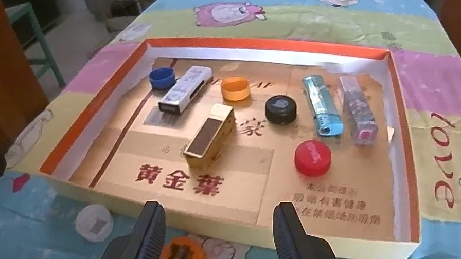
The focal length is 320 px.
**Does the red cap seen at column 311, row 157 stretch wider than 5.5 cm?**
No

**which is deeper the red cap seen at column 311, row 157 or the black round cap seen at column 280, row 108**
The black round cap

